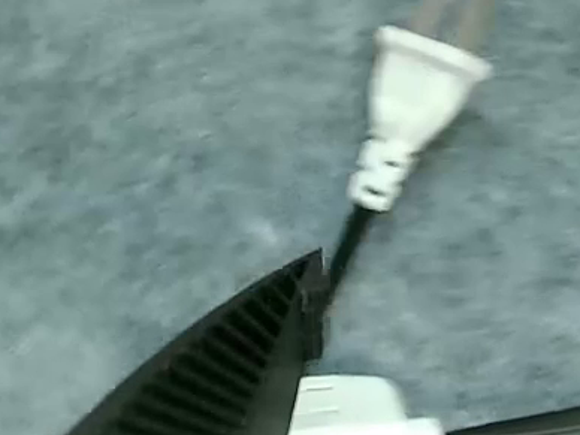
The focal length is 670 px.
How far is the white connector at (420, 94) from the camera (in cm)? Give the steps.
Physical span ≈ 2.1 cm
Opposite edges: (371, 85), (463, 102)
Span in the image = √((463 − 371)² + (102 − 85)²) = 94 px
Depth = focal length × physical span / span in the image = 670 × 2.1 / 94 = 15.0 cm
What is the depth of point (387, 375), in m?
0.155
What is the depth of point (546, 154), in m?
0.154
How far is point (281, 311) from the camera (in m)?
0.115
